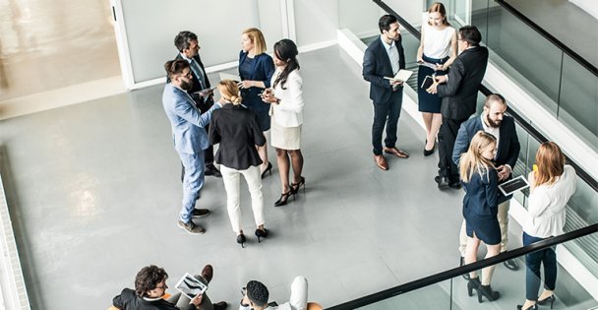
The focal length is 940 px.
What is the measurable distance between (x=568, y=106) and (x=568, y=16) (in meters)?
2.96

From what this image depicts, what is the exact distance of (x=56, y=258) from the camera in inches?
352

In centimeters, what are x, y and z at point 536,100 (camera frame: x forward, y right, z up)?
(1050, 266, 61)

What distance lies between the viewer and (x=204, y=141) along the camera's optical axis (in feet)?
28.6

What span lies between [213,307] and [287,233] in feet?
4.44

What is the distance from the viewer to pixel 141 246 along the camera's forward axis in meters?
8.97

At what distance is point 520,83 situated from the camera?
1080 centimetres

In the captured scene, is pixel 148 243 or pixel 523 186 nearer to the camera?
pixel 523 186

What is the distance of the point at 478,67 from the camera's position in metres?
8.63

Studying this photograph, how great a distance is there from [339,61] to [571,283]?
5375 mm

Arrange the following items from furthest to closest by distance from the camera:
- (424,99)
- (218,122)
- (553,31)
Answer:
(553,31) > (424,99) > (218,122)

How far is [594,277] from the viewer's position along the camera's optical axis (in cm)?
765

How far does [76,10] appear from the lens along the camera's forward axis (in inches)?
578

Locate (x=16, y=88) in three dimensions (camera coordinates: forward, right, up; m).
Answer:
(12.11, -3.66, 0.87)

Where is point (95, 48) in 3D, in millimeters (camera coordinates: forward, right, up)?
(13148, -2852, 1492)

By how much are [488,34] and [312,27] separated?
2373 mm

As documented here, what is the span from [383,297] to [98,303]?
114 inches

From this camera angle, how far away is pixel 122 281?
852 centimetres

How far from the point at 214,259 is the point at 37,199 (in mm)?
2294

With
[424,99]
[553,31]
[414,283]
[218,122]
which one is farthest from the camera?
[553,31]

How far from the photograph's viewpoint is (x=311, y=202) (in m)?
9.40

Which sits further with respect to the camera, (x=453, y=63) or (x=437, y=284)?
(x=453, y=63)
